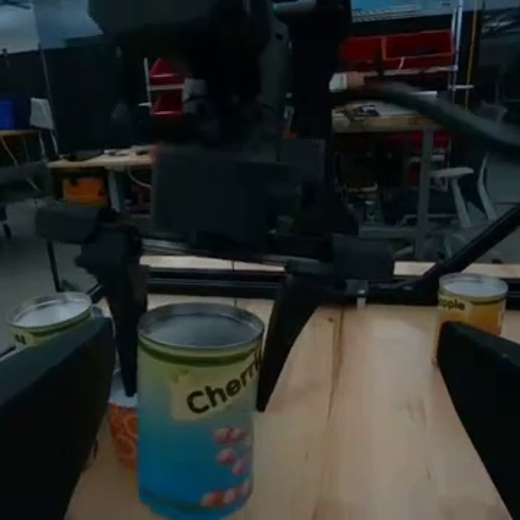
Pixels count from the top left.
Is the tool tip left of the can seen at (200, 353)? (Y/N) N
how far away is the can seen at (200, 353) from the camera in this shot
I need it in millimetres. 225 millimeters
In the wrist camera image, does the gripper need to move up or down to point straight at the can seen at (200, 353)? down
